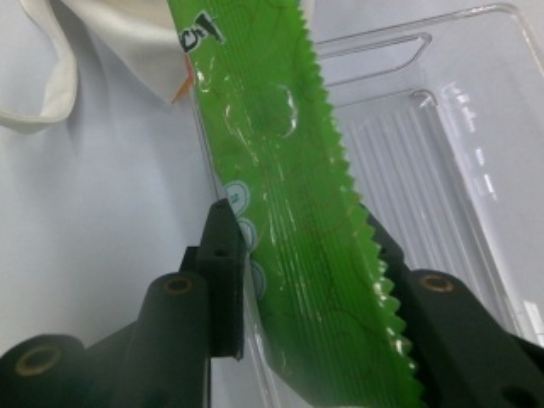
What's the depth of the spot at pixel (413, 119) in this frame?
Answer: Around 243 millimetres
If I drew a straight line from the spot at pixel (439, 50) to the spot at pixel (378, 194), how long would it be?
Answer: Around 111 millimetres
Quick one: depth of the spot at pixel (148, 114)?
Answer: Around 231 millimetres
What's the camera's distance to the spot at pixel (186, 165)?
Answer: Around 227 millimetres
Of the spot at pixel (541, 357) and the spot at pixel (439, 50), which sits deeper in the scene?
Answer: The spot at pixel (439, 50)
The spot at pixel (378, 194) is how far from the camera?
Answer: Around 231 millimetres
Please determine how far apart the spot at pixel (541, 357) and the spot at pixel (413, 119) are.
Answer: Around 201 millimetres
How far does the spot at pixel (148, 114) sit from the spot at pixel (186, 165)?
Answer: Around 42 millimetres
